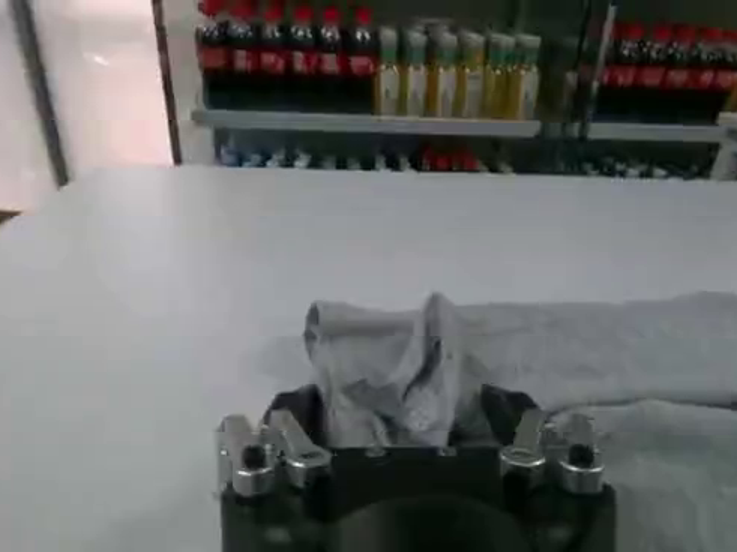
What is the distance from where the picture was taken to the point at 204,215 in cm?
43.0

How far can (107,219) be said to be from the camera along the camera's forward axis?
414mm

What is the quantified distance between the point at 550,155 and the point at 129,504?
1.300 m

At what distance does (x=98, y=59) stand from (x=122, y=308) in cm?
182.2

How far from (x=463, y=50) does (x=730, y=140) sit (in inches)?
26.54

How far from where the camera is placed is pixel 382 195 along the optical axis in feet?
1.644

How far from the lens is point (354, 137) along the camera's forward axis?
1.503 metres

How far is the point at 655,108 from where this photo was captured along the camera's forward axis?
4.402ft

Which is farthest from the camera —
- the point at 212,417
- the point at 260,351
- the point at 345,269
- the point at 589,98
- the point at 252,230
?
the point at 589,98

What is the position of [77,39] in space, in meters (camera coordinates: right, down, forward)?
(-1.001, -0.812, 1.706)

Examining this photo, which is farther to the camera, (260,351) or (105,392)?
(260,351)

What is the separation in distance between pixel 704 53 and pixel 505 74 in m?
0.535

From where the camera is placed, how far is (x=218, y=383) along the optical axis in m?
0.239

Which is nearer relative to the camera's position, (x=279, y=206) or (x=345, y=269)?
(x=345, y=269)

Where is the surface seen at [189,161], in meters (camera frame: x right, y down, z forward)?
(-0.446, -0.286, 1.241)

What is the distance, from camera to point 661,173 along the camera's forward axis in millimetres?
1409

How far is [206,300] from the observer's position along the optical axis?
0.307m
